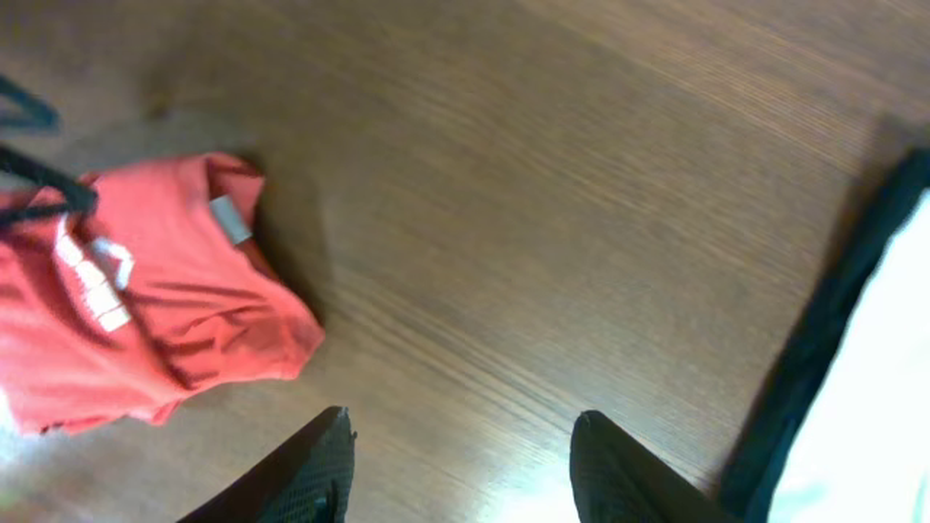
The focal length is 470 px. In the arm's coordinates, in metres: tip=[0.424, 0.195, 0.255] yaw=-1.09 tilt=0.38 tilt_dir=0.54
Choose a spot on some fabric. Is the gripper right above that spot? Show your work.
Fabric: pixel (150, 313)
Where the gripper would land: (471, 289)
Offset right in the image ≈ -0.221 m
Offset up in the image ≈ -0.012 m
Image right, in the arm's axes = (cos(yaw), sin(yaw)) = (cos(-1.09), sin(-1.09)) = (0.462, -0.887)
Image up, in the arm's axes = (-sin(yaw), cos(yaw)) = (0.887, 0.462)
Move = offset right × image right + offset up × image up = -0.221 × (0.462, -0.887) + (-0.012) × (0.887, 0.462) = (-0.113, 0.190) m
Target = tip + move = (0.424, 0.195) + (-0.113, 0.190) = (0.311, 0.385) m
Length of the move = √((-0.113)² + 0.190²) = 0.221 m
Lined up (within 0.02 m)? 0.221 ≥ 0.02, so no
